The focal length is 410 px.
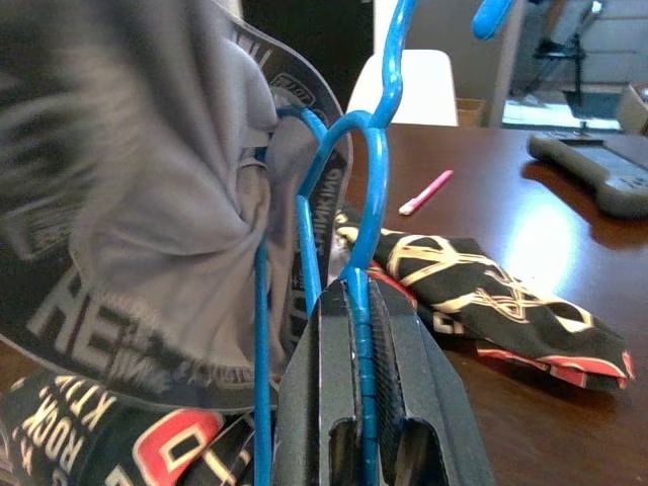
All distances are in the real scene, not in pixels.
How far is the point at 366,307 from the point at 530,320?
0.774 ft

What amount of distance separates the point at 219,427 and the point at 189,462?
0.081 ft

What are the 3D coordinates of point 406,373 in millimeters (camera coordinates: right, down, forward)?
(14, 23, 70)

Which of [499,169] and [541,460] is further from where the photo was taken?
[499,169]

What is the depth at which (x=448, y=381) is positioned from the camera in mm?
74

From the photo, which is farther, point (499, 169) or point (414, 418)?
point (499, 169)

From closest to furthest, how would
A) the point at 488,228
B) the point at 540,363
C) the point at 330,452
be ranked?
1. the point at 330,452
2. the point at 540,363
3. the point at 488,228

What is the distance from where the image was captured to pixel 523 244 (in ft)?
1.37

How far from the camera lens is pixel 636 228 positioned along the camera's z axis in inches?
16.93

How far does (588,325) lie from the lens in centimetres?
26.7

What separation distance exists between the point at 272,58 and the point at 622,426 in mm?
288

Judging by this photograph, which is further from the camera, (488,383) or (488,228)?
(488,228)

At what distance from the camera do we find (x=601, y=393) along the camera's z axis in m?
0.27

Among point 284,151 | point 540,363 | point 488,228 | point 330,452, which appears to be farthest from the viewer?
point 488,228

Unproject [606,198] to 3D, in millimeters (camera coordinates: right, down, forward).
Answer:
(305, -40, 439)

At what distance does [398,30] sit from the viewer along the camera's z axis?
10.6cm

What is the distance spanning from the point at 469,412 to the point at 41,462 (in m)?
0.30

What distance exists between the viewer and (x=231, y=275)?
173 mm

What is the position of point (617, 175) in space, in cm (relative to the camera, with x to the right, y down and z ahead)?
(33.0, -6.8, 45.8)

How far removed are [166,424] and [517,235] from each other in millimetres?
371

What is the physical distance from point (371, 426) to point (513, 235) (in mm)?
405

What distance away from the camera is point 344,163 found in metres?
0.17

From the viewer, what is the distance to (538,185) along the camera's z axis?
52.3cm
